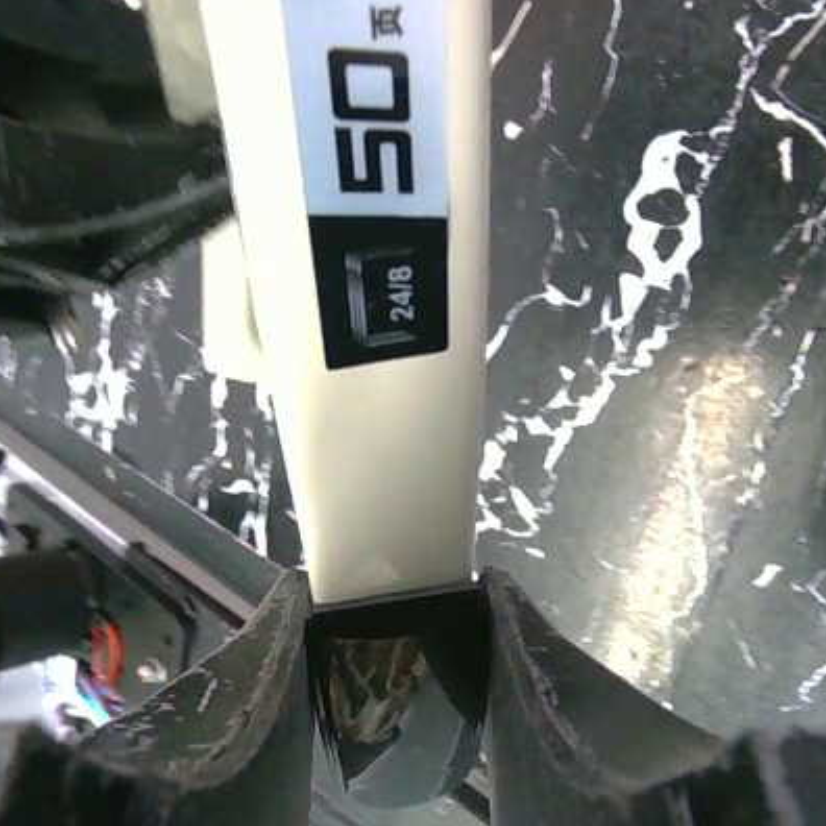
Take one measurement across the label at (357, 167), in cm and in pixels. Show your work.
Real size ≈ 1.7 cm
Edge pixels: (303, 174), (446, 158)
Apparent size = √((446 − 303)² + (174 − 158)²) = 144 px
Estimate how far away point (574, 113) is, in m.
0.256
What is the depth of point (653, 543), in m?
0.254
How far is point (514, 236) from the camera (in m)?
0.275
